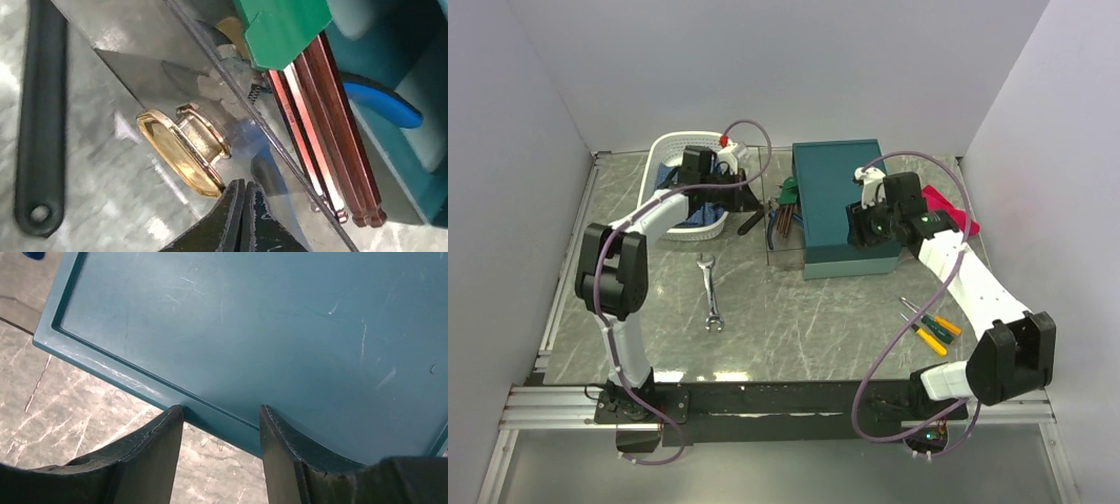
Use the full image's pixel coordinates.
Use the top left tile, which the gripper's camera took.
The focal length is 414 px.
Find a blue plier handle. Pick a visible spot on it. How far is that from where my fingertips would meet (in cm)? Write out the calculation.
Where the fingertips would meet: at (247, 192), depth: about 14.9 cm
Blue plier handle: at (384, 105), depth: about 23.0 cm
Ahead = object depth - fingertip depth = 23.0 - 14.9 = 8.1 cm
Right of the fingertips: about 7.3 cm
Down from the fingertips: about -3.8 cm
Total distance = sqrt(ahead^2 + right^2 + down^2) = sqrt(8.1^2 + 7.3^2 + (-3.8)^2) = 11.5 cm
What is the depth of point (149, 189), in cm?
25.7
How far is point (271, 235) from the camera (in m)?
0.094
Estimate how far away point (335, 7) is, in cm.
22.9
